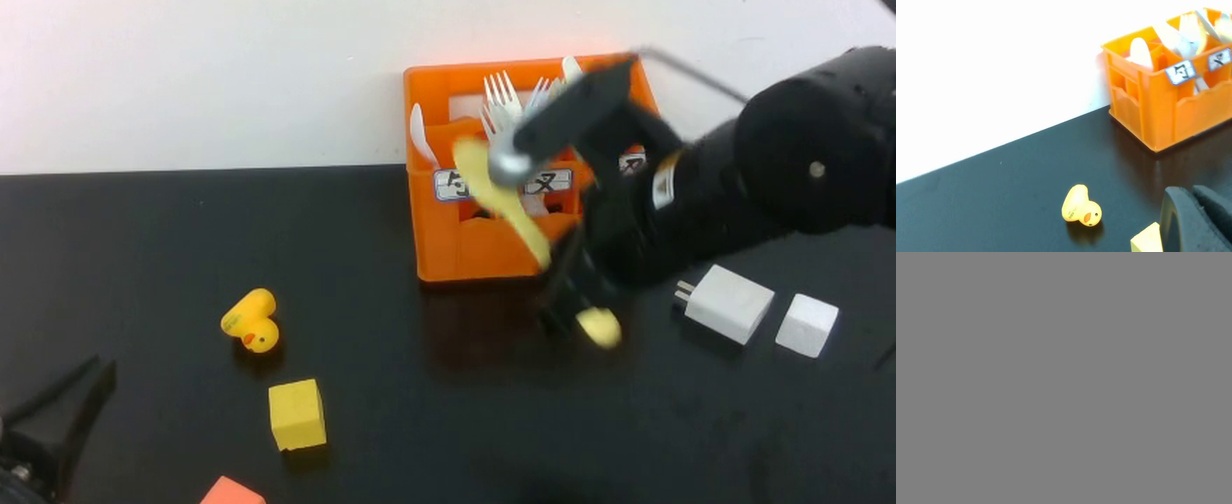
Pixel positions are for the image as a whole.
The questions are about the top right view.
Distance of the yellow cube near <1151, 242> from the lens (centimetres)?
Seen from the camera, the yellow cube near <1151, 242> lies at a depth of 32.2cm.
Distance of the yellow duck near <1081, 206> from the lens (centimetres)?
Seen from the camera, the yellow duck near <1081, 206> lies at a depth of 38.1cm.
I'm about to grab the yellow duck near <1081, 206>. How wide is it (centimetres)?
The real-world width of the yellow duck near <1081, 206> is close to 4.6cm.
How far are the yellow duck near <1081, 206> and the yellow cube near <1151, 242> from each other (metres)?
The 3D distance between the yellow duck near <1081, 206> and the yellow cube near <1151, 242> comes to 0.092m.
